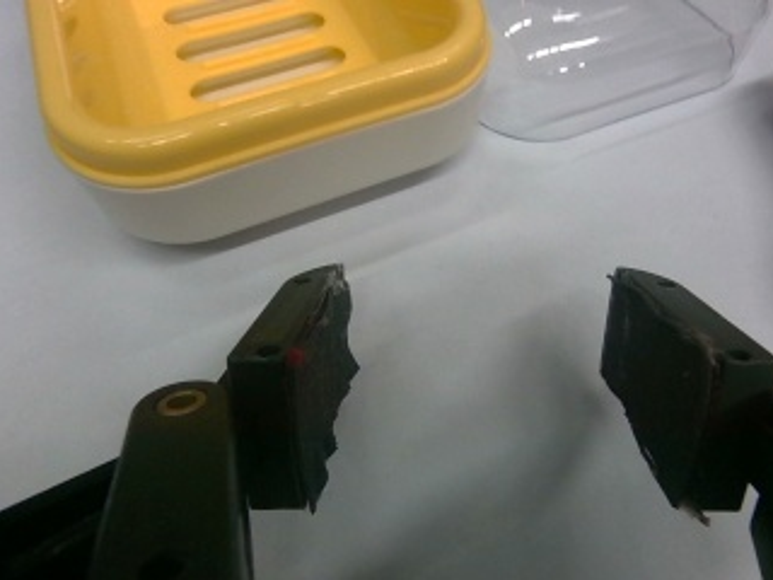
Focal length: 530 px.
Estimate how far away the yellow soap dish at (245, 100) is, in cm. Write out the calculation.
True size ≈ 8.4 cm
Edges: (44, 122), (474, 122)
Size in pixels = 474 - 44 = 430 px
Depth = focal length · true size / size in pixels = 530 · 8.4 / 430 = 10.4 cm
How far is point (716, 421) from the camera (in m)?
0.067
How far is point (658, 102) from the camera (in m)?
0.155
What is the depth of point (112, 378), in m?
0.111
